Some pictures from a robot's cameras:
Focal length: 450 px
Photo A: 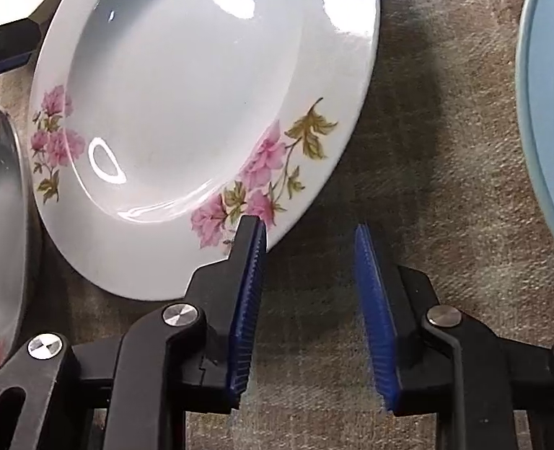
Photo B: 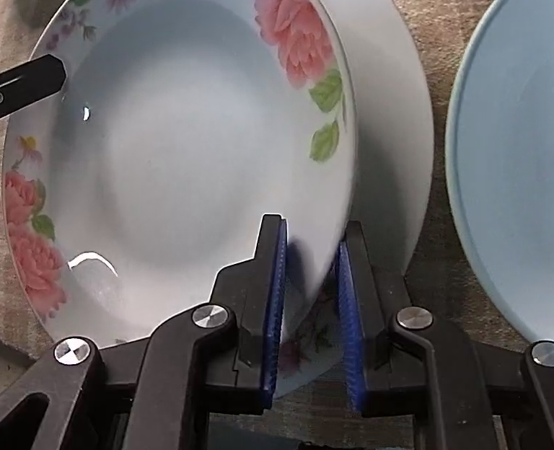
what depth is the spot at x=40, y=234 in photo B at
About 19.3 cm.
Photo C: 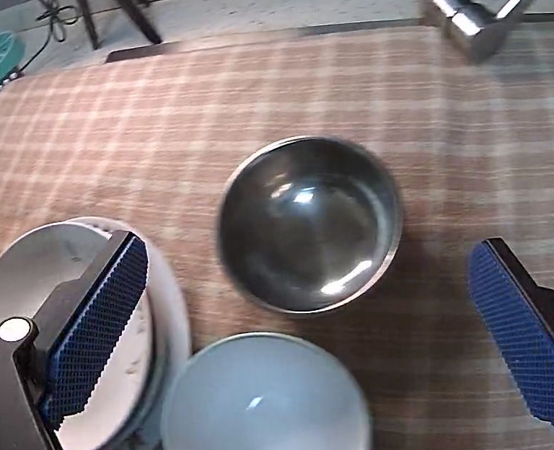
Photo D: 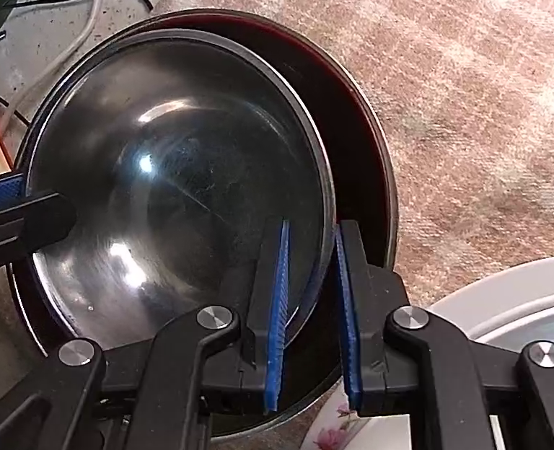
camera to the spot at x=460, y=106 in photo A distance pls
About 13.3 cm from the camera.
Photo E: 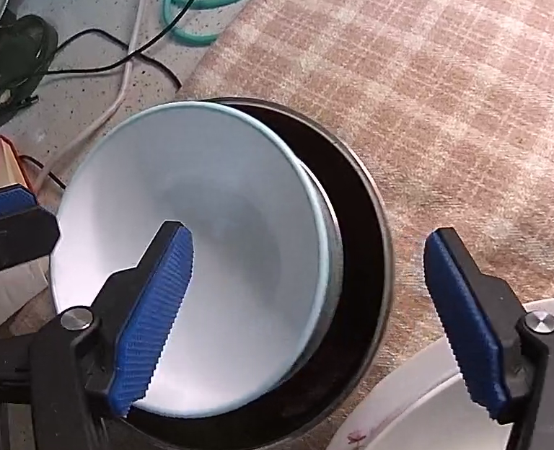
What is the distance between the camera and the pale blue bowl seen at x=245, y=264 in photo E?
I'd estimate 15.9 cm.
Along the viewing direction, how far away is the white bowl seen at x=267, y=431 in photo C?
Looks like 25.6 cm.
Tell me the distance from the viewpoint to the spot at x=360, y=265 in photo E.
The camera is 14.9 cm from the spot at x=360, y=265 in photo E.
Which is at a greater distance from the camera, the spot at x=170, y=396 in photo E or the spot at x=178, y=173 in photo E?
The spot at x=178, y=173 in photo E, by depth.
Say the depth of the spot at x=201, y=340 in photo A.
That's 8.4 cm.
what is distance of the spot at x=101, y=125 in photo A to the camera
20.6 cm from the camera.
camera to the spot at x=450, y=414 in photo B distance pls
6.2 cm.
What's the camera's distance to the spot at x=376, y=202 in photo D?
The depth is 11.8 cm.
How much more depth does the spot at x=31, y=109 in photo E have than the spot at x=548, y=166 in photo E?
It's 17.7 cm farther away.
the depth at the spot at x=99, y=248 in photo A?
18.5 cm from the camera.
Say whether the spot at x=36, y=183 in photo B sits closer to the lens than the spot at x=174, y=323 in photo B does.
no
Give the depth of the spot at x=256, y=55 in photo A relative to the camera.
It's 16.4 cm away.
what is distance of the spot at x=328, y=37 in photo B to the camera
About 11.5 cm.
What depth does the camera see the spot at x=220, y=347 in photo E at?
About 15.2 cm from the camera.
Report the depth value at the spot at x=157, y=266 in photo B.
Its depth is about 17.9 cm.
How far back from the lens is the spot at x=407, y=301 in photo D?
Maybe 9.1 cm.
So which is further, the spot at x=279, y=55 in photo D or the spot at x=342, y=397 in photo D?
the spot at x=342, y=397 in photo D
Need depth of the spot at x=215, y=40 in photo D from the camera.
Depth: 12.5 cm.
